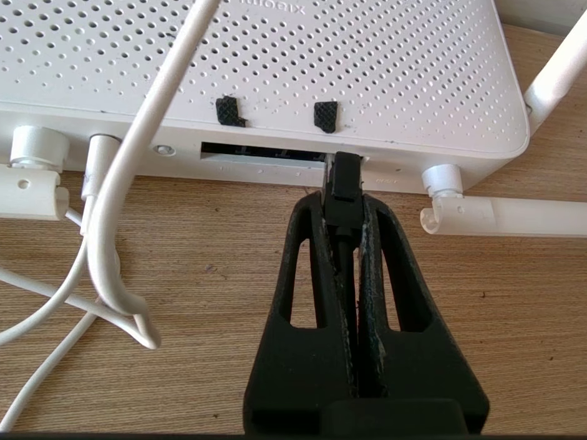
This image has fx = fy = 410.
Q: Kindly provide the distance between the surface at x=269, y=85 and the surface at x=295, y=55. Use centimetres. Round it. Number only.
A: 2
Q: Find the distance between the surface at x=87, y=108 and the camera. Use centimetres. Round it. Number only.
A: 13
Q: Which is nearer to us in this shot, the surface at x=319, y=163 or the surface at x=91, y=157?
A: surface at x=91, y=157
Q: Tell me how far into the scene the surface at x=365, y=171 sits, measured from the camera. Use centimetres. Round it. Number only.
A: 16
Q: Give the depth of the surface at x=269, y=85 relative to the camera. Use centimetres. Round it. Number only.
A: 14
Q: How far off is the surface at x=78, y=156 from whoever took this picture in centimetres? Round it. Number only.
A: 14
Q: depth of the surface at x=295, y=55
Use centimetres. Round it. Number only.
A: 15
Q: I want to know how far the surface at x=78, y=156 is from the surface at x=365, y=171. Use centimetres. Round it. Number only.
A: 11
